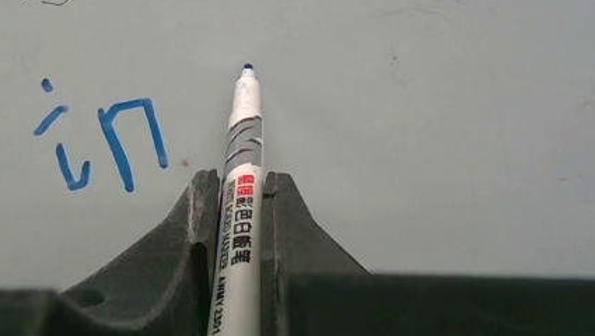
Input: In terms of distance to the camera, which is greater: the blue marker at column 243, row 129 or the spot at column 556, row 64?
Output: The spot at column 556, row 64.
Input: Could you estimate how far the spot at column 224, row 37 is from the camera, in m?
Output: The spot at column 224, row 37 sits about 0.184m away.
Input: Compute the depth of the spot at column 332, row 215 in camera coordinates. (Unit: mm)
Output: Maybe 218mm.
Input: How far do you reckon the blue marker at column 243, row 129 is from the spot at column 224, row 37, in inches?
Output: I'd say 1.6in.
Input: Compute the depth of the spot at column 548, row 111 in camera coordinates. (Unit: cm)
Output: Its depth is about 21.6cm.
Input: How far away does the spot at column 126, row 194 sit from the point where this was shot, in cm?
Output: It's 20.2cm away.
